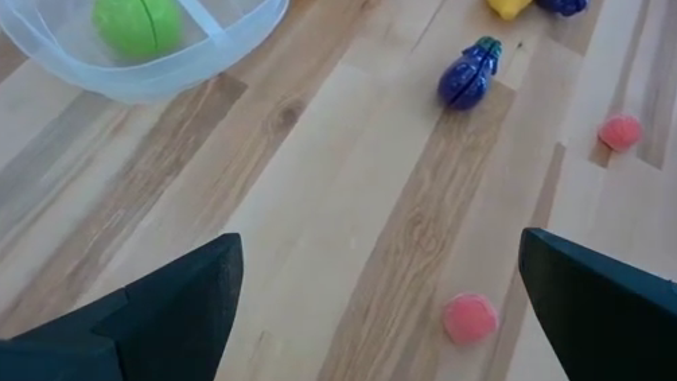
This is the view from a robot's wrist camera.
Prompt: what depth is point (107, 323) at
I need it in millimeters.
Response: ~63 mm

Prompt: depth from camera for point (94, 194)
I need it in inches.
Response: ~10.4 in

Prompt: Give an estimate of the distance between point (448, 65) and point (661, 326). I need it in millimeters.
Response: ~311 mm

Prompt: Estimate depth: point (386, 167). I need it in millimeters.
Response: ~306 mm

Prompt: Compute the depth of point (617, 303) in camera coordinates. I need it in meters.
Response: ~0.074 m

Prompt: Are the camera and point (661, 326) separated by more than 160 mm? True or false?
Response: false

